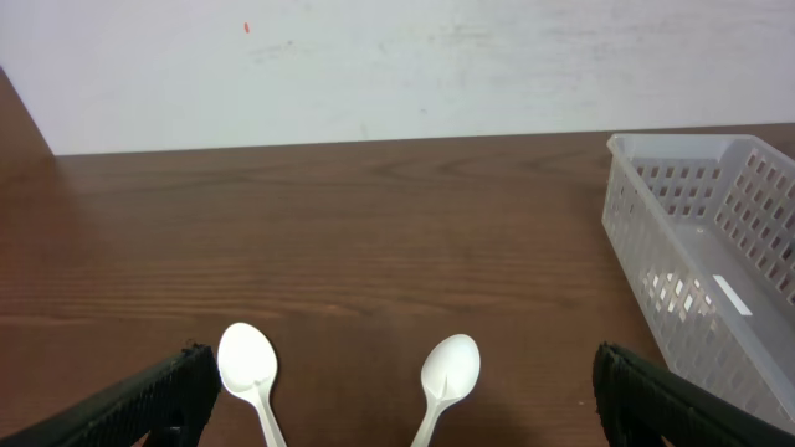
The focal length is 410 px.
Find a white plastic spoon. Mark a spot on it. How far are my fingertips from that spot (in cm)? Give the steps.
Where the fingertips would meet: pixel (396, 366), depth: about 9.5 cm
White plastic spoon: pixel (246, 355), depth: about 28.7 cm
Ahead = object depth - fingertip depth = 28.7 - 9.5 = 19.2 cm
Right of the fingertips: about -10.9 cm
Down from the fingertips: about 6.0 cm
Distance = sqrt(ahead^2 + right^2 + down^2) = sqrt(19.2^2 + (-10.9)^2 + 6.0^2) = 22.9 cm
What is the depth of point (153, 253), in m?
0.407
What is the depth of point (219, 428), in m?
0.254
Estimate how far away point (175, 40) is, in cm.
52.2
